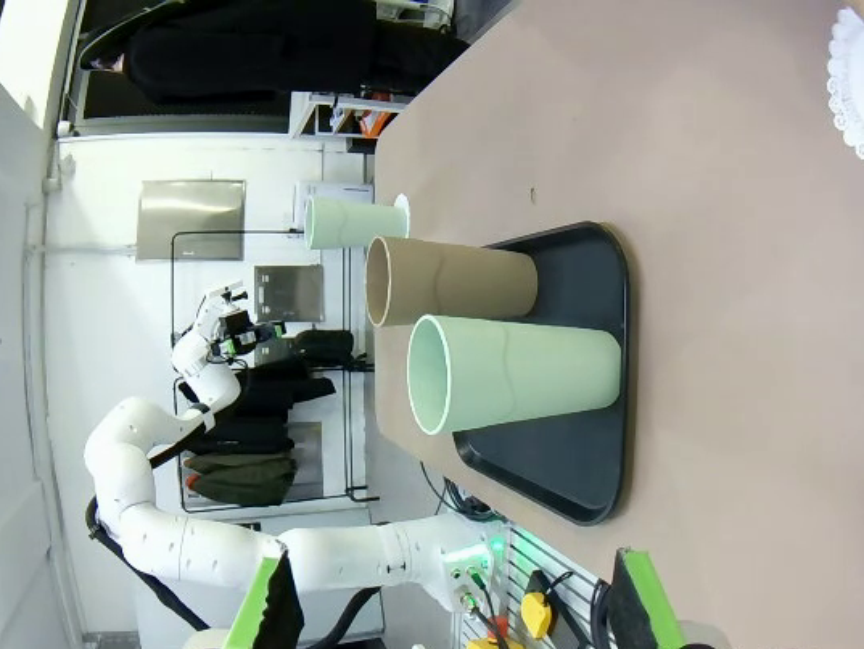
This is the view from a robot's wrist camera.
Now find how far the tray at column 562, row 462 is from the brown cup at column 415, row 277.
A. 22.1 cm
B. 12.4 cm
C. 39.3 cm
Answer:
A.
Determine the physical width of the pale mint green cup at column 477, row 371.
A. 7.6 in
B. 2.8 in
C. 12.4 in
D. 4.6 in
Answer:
B.
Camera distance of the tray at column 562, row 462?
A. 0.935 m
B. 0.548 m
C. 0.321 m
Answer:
B.
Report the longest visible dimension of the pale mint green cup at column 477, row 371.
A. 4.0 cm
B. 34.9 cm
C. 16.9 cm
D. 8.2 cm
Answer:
C.
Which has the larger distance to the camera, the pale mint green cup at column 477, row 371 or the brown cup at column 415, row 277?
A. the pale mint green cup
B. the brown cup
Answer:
B.
